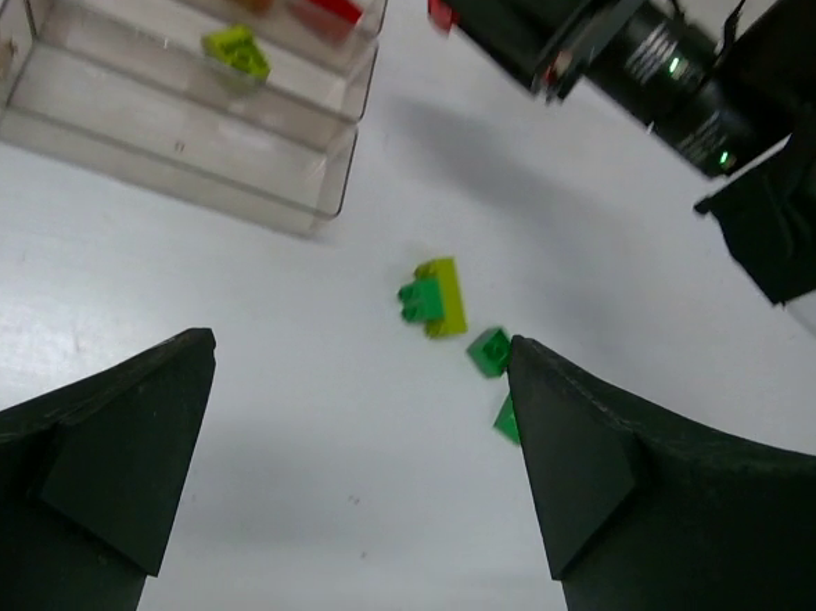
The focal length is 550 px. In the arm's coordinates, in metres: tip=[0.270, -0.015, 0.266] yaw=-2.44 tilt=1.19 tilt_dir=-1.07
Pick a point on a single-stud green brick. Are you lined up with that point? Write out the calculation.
Single-stud green brick: at (421, 295)
Where the gripper would land if lowered vertically: (206, 391)
Gap right in the picture ≈ 0.154 m
Gap up in the picture ≈ 0.080 m
Picture right, in the arm's axes = (cos(yaw), sin(yaw)) = (cos(-2.44), sin(-2.44)) = (-0.764, -0.645)
Picture up, in the arm's axes = (-sin(yaw), cos(yaw)) = (0.645, -0.764)
Move = gap right · picture right + gap up · picture up = 0.154 · (-0.764, -0.645) + 0.080 · (0.645, -0.764) = (-0.066, -0.160) m
New position = tip + move = (0.270, -0.015) + (-0.066, -0.160) = (0.204, -0.175) m
Distance to move = √((-0.066)² + (-0.160)²) = 0.173 m
Lined up (within 0.02 m)? 0.173 ≥ 0.02, so no
